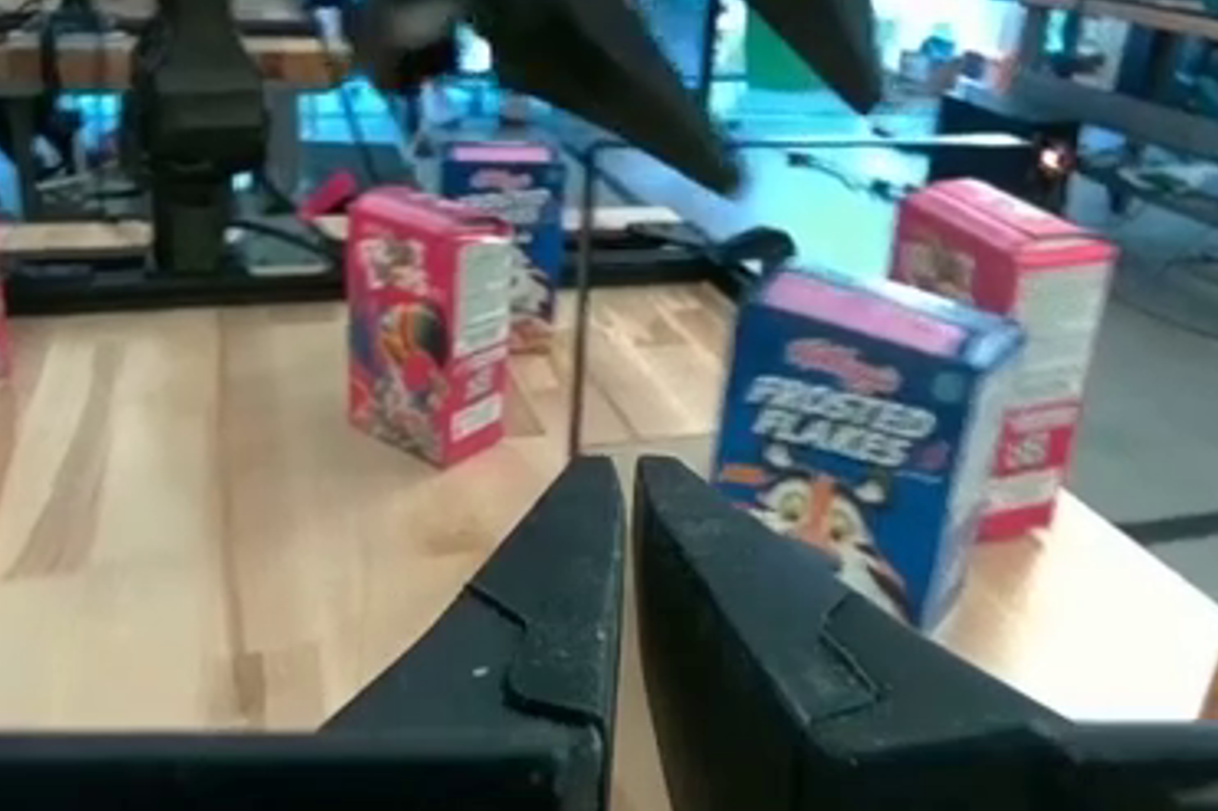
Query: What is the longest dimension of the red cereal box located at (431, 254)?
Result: 5.1 inches
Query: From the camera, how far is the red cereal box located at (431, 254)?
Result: 19.6 inches
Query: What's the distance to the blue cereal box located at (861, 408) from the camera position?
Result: 11.6 inches
